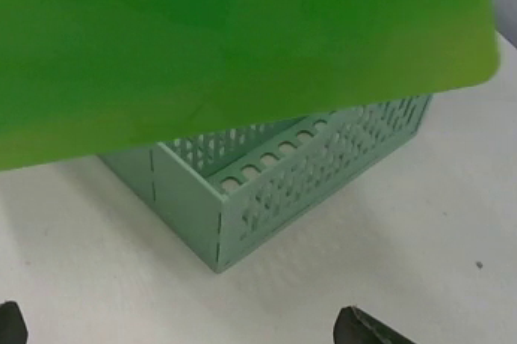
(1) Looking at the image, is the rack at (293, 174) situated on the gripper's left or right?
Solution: right
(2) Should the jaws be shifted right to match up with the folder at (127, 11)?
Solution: no
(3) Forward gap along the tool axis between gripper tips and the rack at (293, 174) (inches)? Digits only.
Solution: 9.8
